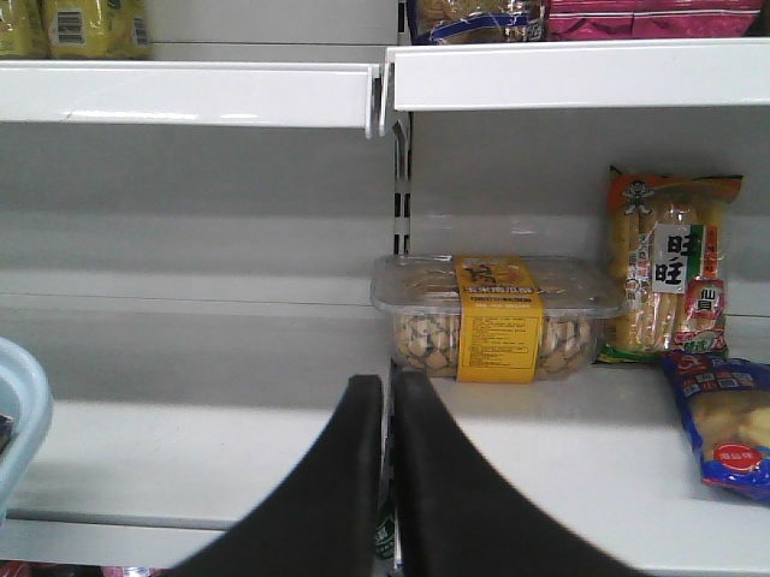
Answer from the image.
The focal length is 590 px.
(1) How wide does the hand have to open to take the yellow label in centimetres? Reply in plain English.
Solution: I'd say 7.3 cm.
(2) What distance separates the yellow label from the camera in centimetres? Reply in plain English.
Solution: The depth is 53.2 cm.
